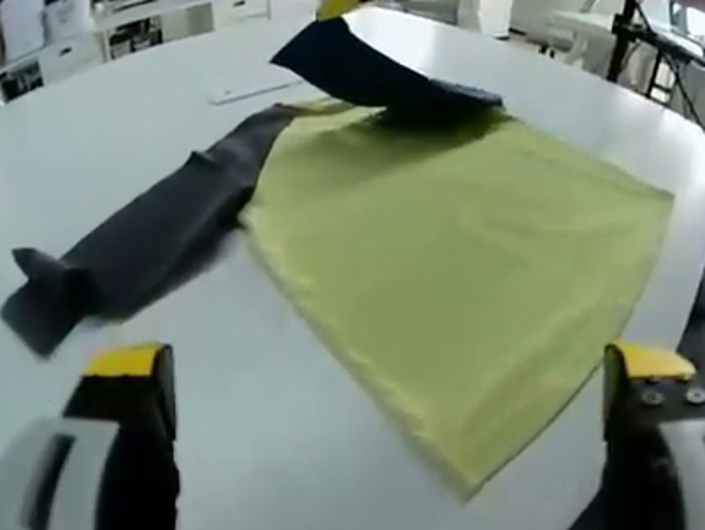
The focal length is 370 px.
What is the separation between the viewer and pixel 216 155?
13.93 inches

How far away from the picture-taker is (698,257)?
0.240 m

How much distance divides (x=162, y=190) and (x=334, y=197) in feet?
0.549

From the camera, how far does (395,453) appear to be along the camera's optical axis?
17.0cm

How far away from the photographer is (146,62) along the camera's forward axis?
2.262 ft

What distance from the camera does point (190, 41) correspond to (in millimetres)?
813

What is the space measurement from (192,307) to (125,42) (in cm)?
489.4

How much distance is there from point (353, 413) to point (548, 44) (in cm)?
345.8

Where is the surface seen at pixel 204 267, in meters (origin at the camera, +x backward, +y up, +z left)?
(-0.262, -0.005, 0.110)

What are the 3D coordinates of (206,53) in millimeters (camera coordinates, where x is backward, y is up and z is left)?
(-690, 457, 345)

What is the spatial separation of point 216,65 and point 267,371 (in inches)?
25.09

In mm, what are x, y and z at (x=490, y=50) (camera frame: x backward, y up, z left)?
(-686, 474, -306)

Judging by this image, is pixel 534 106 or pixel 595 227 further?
pixel 534 106

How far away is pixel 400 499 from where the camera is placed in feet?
0.499

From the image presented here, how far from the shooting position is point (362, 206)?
0.301 meters

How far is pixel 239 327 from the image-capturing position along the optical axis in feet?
0.743

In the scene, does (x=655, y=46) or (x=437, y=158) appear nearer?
(x=437, y=158)

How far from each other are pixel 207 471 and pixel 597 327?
0.817 feet

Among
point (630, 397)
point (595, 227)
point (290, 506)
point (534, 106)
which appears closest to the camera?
point (630, 397)

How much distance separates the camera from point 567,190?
31.3cm

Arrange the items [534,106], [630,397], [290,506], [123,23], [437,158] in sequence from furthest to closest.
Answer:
[123,23]
[534,106]
[437,158]
[290,506]
[630,397]

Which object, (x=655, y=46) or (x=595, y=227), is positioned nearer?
(x=595, y=227)

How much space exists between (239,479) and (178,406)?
5.6 cm
